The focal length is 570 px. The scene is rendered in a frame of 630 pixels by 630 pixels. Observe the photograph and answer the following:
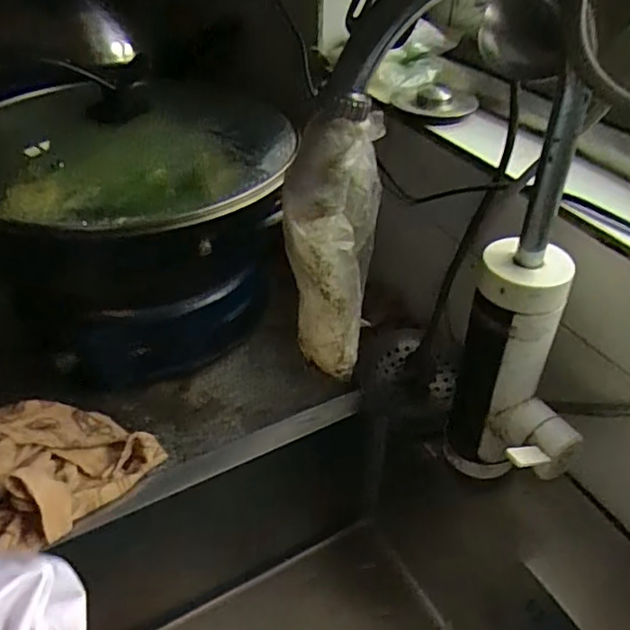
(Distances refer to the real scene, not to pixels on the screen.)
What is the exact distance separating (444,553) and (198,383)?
30.1 centimetres

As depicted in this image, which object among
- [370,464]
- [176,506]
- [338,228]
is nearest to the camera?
[338,228]

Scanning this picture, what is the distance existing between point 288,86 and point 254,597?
2.100ft

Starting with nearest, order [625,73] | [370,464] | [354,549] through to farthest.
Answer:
[625,73], [370,464], [354,549]

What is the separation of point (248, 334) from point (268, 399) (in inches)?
3.24

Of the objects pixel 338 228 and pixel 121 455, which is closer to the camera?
pixel 338 228

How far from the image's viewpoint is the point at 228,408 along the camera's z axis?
1.846ft

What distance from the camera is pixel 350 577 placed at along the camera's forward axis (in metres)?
0.612

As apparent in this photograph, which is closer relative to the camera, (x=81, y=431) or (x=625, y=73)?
(x=625, y=73)

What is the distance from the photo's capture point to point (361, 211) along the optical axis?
0.302m

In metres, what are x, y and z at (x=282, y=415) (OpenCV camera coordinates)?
(-0.032, 0.098, 0.556)

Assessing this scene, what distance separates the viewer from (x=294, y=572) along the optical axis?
0.616m

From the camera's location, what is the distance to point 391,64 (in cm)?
60.6

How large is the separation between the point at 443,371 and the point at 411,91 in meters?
0.282

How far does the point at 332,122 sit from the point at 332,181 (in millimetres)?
26

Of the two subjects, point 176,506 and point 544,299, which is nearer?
point 544,299

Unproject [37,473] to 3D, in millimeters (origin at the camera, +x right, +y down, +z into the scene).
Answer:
(-217, 124, 445)

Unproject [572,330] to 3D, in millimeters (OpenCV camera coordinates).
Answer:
(196, 12, 433)

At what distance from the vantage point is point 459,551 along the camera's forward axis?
1.845 ft

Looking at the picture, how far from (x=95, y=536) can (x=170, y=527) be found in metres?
0.063

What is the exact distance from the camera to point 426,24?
63.1 cm

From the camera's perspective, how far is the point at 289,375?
1.968 ft

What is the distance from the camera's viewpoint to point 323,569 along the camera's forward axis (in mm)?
615
